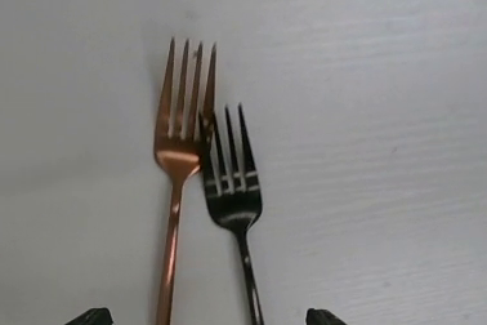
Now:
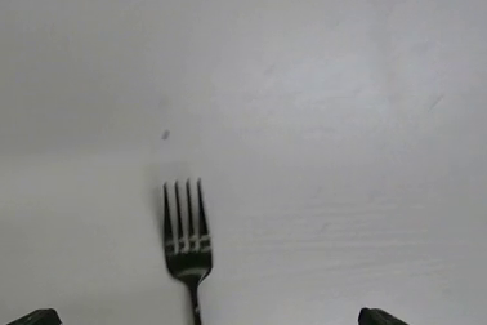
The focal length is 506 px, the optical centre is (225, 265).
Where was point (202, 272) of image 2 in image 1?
[251, 216]
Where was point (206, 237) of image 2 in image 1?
[253, 174]
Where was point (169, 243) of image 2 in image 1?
[210, 183]
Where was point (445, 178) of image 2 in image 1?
out of view
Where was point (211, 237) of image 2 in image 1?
[259, 174]
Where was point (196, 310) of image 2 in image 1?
[246, 260]
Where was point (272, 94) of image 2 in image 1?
out of view
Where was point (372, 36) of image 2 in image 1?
out of view
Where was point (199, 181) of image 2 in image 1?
[239, 106]
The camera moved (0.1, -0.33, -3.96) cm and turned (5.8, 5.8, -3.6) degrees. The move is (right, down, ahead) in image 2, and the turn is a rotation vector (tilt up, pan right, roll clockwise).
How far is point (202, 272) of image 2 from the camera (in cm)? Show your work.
Match in image 1: (251, 216)
Lens distortion: small
With the camera's turn undone = (251, 216) rotated by (-5.8, -5.8, 3.6) degrees = (201, 268)
Shift in y = 268 - 272 = -4 px, too small to triangulate
Depth: about 28.7 cm
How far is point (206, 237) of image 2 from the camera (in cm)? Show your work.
Match in image 1: (253, 174)
Lens distortion: small
With the camera's turn undone = (253, 174) rotated by (-5.8, -5.8, 3.6) degrees = (206, 226)
Shift in y = 226 - 237 = -11 px
Pixels from centre = 226 - 265 = -39 px
Depth = (focal length * move down - pixels from centre * move ahead) / shift = (506 * (-0.33) - (-39) * (-3.96)) / (-11) = (-166.98 - 154.44) / (-11) = -321.42 / (-11) = 29.2 cm
